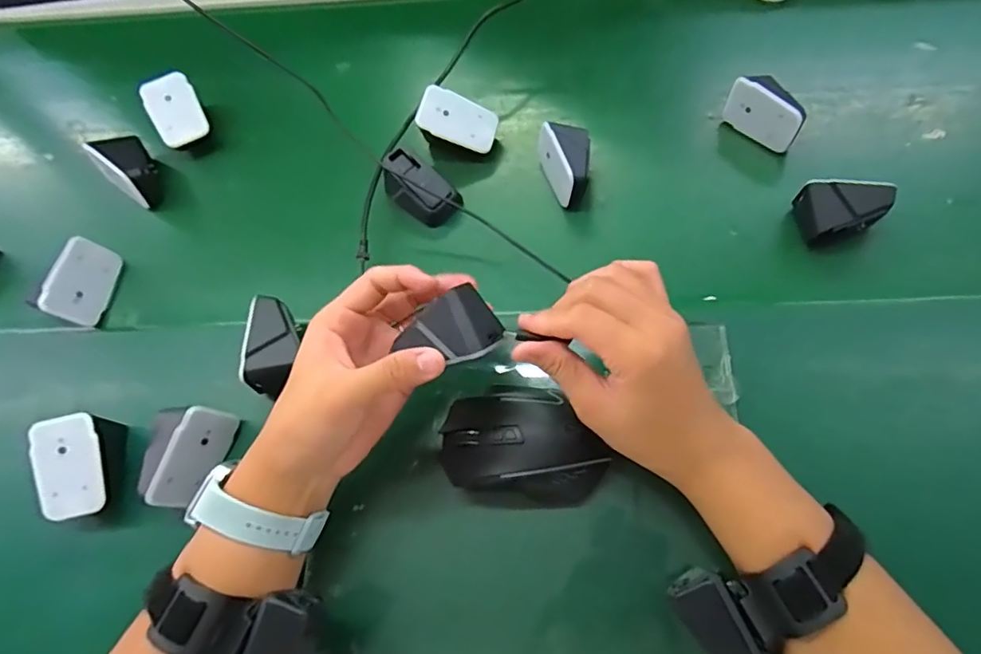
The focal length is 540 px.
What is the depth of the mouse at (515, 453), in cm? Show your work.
Endpoints: (440, 427), (613, 459)
True size ≈ 12.1 cm
Size in the image = sqrt((613 - 440)^2 + (459 - 427)^2) = 176 px
Depth = focal length * true size / size in the image = 540 * 12.1 / 176 = 37.1 cm
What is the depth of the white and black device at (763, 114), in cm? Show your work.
Endpoints: (730, 90), (799, 130)
True size ≈ 7.1 cm
Size in the image = sqrt((799 - 730)^2 + (130 - 90)^2) = 80 px
Depth = focal length * true size / size in the image = 540 * 7.1 / 80 = 47.9 cm
